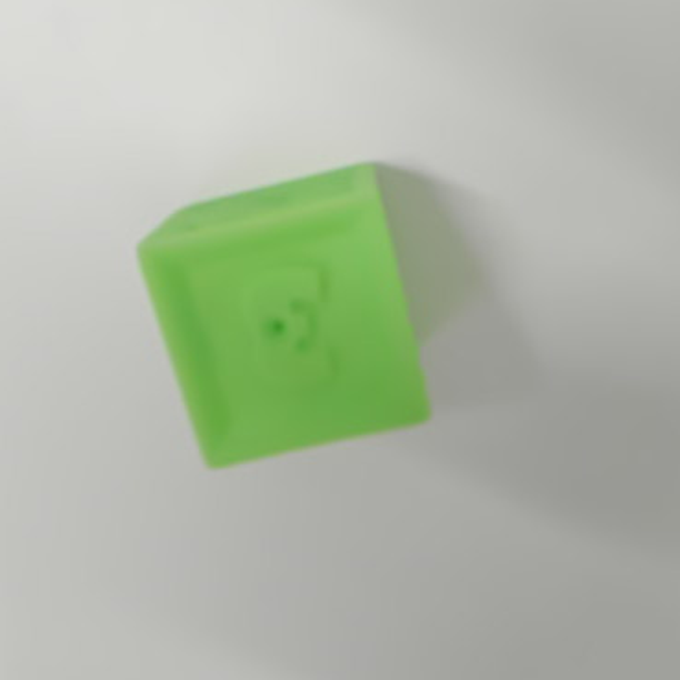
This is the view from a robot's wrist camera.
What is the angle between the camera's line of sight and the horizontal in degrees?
74
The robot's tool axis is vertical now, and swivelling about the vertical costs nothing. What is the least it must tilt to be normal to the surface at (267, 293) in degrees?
2
